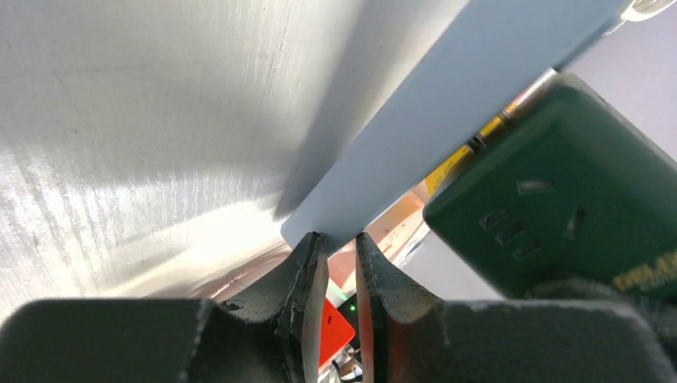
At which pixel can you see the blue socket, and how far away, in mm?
[415,120], 104 mm

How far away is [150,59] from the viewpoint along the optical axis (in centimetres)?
7.5

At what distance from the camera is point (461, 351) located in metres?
0.031

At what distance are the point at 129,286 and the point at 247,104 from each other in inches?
3.21

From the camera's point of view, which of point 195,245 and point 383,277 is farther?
point 195,245

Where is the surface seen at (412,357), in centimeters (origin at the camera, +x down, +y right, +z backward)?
(2.0, 0.8, -4.0)

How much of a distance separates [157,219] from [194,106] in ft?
0.139

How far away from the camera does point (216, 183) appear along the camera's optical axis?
120 millimetres

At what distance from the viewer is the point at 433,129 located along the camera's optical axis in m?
0.103

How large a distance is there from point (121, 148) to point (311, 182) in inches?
3.75

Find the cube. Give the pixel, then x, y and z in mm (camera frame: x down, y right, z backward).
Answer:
(559, 183), at (-1, 55, -88)

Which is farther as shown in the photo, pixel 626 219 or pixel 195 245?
pixel 195 245

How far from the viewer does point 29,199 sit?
3.07 inches

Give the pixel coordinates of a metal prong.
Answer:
(511,107)

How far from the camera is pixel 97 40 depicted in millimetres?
66

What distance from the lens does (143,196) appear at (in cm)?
10.1

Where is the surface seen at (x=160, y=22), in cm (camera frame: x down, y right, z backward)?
(-3.3, -3.7, -7.1)

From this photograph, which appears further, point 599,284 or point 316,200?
point 316,200

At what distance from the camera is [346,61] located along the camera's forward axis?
125mm
